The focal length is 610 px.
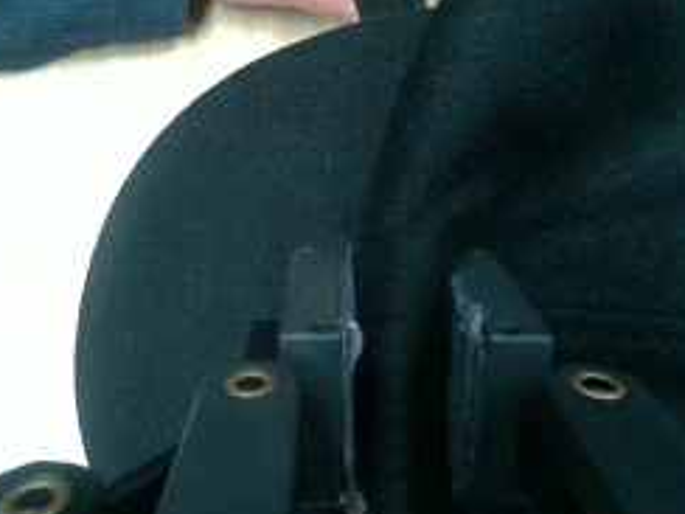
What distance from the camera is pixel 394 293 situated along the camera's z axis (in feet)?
0.321

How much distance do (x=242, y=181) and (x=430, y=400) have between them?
0.289 ft

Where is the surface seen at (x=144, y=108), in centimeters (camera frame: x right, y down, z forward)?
(-11.8, -8.9, 36.2)

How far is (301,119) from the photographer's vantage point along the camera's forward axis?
0.164 metres

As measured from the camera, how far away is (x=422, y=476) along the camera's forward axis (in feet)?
0.298

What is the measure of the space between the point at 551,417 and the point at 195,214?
0.365 feet

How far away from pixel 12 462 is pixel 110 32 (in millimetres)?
242

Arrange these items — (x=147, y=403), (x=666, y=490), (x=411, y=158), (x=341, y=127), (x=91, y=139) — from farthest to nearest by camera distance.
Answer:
(x=91, y=139) → (x=341, y=127) → (x=147, y=403) → (x=411, y=158) → (x=666, y=490)

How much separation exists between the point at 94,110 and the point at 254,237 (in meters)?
0.253

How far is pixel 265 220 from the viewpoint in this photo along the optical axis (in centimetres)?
15.5

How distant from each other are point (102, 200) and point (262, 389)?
30.7 centimetres

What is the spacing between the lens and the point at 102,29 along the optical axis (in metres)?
0.341

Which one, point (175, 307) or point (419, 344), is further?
point (175, 307)

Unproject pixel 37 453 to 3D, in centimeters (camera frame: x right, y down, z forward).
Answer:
(-16.2, 10.4, 31.7)

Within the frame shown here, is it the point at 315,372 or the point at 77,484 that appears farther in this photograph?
the point at 315,372

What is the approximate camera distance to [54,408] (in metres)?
0.323

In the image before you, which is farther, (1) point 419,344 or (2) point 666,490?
(1) point 419,344

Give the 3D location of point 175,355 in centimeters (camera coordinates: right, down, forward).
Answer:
(-3.9, 2.3, 14.3)

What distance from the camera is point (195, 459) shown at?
0.060 meters

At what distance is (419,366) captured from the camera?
9.5 cm

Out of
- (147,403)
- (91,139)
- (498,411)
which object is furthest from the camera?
(91,139)

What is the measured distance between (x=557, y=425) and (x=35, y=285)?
12.94 inches

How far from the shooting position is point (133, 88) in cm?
36.3
